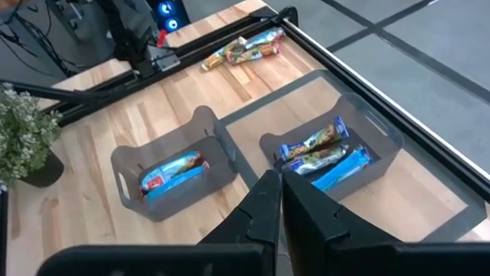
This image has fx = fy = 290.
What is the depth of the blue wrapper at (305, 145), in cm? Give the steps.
Real size ≈ 13.3 cm
Endpoints: (282, 158), (344, 125)
Size in pixels = √((344 - 282)² + (158 - 125)²) = 70 px
Distance = focal length · real size / size in pixels = 290 · 13.3 / 70 = 55.1 cm
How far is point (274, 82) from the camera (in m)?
0.67
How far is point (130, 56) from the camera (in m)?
0.68
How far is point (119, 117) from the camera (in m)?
0.68
